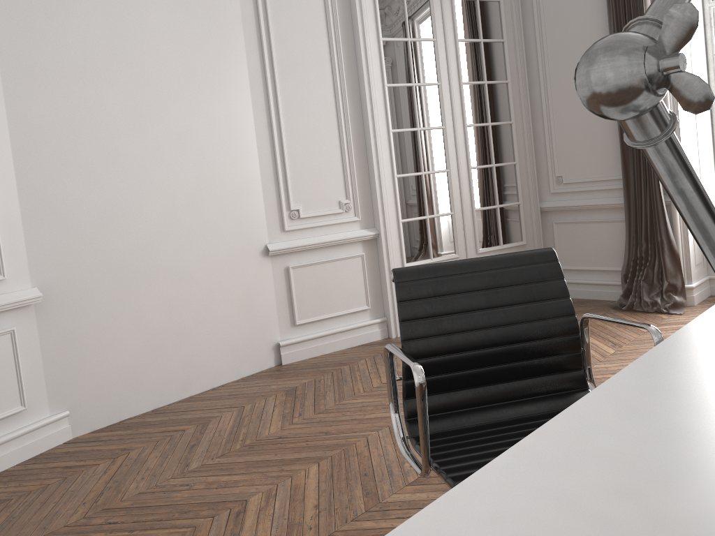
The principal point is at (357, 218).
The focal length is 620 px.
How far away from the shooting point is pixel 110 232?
11.1 ft

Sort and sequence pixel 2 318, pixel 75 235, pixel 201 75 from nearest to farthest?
pixel 2 318 < pixel 75 235 < pixel 201 75

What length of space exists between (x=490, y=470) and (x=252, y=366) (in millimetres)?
3317

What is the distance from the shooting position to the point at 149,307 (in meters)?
3.53

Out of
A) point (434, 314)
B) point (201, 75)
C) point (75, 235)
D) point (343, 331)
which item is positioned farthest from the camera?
point (343, 331)

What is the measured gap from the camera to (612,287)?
4.89m

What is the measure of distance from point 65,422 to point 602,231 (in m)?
3.98

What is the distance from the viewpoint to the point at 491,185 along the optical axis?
4.98m

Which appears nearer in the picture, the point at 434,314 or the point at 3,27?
the point at 434,314

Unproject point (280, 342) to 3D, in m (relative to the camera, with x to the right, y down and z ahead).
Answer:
(-0.52, 0.83, 4.14)

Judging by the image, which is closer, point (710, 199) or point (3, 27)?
point (710, 199)

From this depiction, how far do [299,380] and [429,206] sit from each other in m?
1.68

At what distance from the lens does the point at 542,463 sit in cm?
86

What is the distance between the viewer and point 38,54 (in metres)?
3.17

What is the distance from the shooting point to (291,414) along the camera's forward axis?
10.6ft

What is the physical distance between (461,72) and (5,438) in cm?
380

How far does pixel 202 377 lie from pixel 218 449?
0.93 m

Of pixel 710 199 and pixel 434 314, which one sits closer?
pixel 710 199

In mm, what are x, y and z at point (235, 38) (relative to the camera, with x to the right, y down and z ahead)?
(-790, -1167, 4001)

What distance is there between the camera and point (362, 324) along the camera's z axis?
442 cm

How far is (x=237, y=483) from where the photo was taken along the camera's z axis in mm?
2515

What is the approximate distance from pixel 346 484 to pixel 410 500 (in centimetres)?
29

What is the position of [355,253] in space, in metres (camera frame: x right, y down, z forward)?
(-0.02, 0.26, 4.44)
